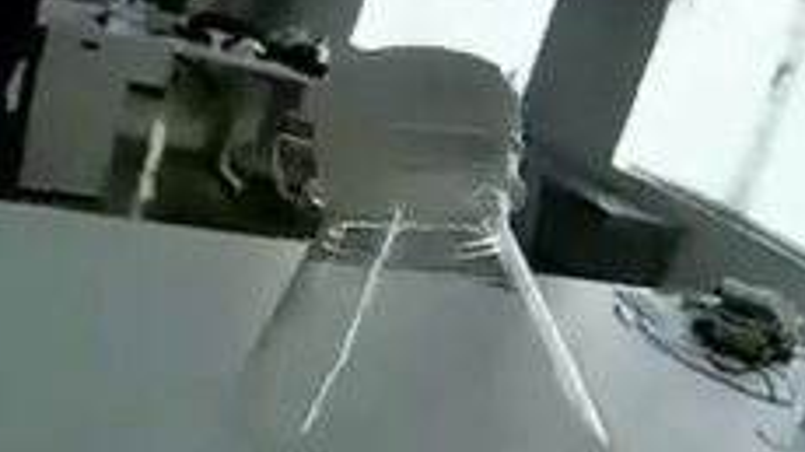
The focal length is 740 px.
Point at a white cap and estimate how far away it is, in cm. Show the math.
Pixel: (432, 110)
Edge pixels: (318, 129), (520, 114)
Span in pixels = sqrt((520 - 318)^2 + (129 - 114)^2) = 203 px
Real span: about 3.1 cm
Depth = focal length * real span / span in pixels = 740 * 3.1 / 203 = 11.3 cm
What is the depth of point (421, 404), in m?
0.09
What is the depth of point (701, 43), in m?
2.58
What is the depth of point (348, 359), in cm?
9.3
